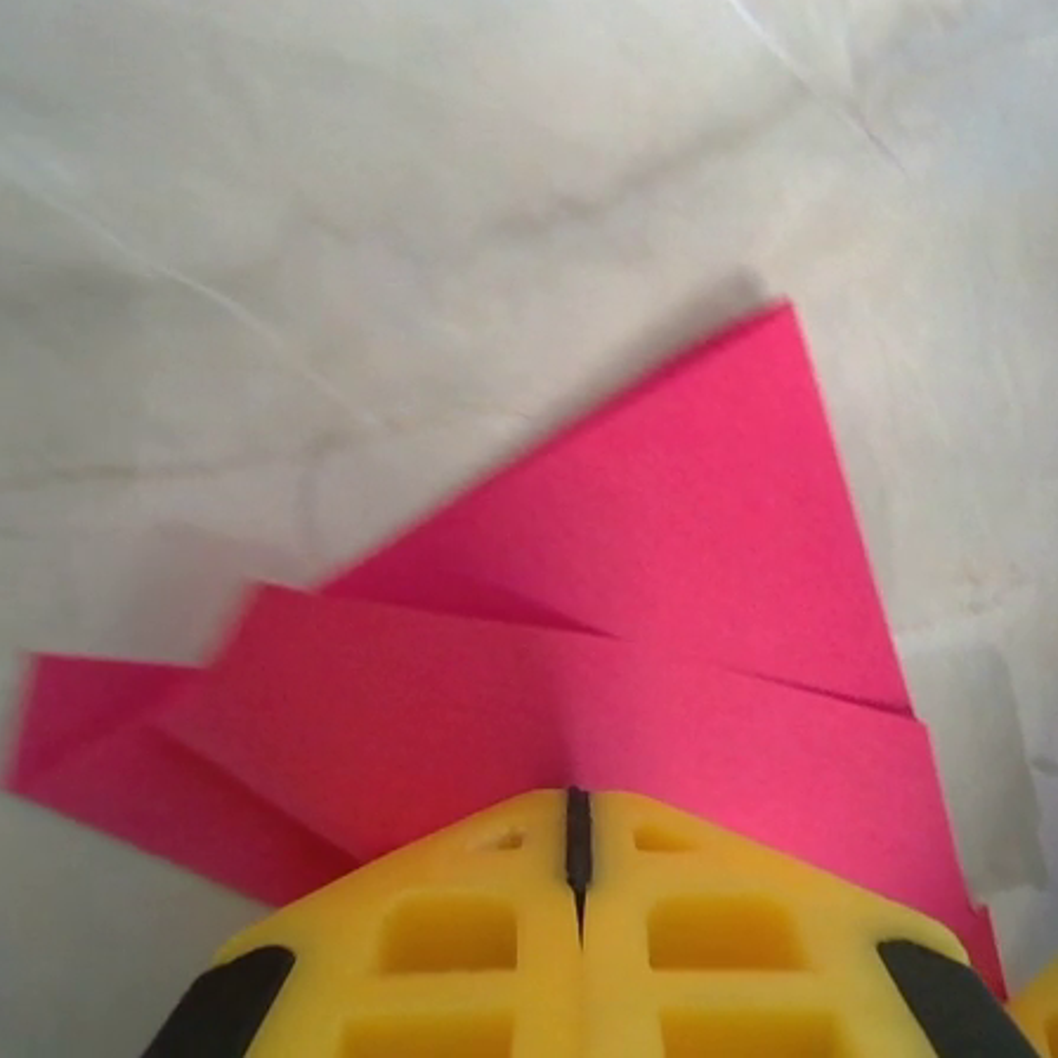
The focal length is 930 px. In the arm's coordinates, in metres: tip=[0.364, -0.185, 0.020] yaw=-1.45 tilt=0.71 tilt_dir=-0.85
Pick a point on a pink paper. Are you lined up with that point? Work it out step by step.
Pink paper: at (683, 525)
Going straight down, the gripper lands at: (563, 834)
Offset right in the picture: about 0.015 m
Offset up in the picture: about 0.031 m
Picture right, in the arm's axes = (cos(yaw), sin(yaw)) = (cos(-1.45), sin(-1.45)) = (0.121, -0.993)
Picture up, in the arm's axes = (-sin(yaw), cos(yaw)) = (0.993, 0.121)
Move = offset right * picture right + offset up * picture up = 0.015 * (0.121, -0.993) + 0.031 * (0.993, 0.121) = (0.033, -0.011) m
Target = tip + move = (0.364, -0.185) + (0.033, -0.011) = (0.397, -0.196) m
Length of the move = sqrt(0.033^2 + (-0.011)^2) = 0.035 m
Lined up (within 0.02 m)? 0.035 >= 0.02, so no
